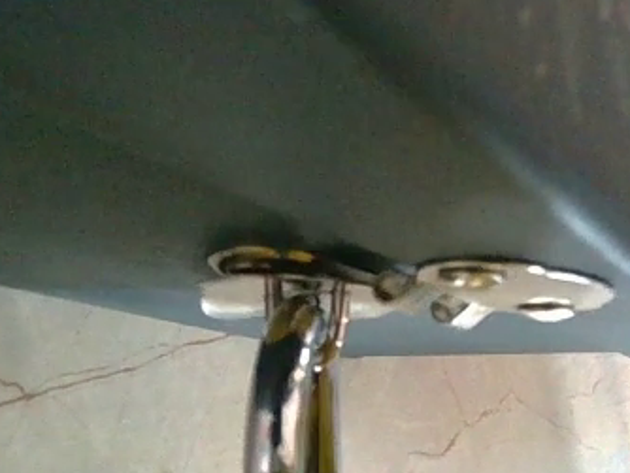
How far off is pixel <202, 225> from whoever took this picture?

About 6.0 centimeters.

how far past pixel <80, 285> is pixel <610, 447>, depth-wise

About 22.7 centimeters.

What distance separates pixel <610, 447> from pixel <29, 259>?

About 29.8 centimeters.

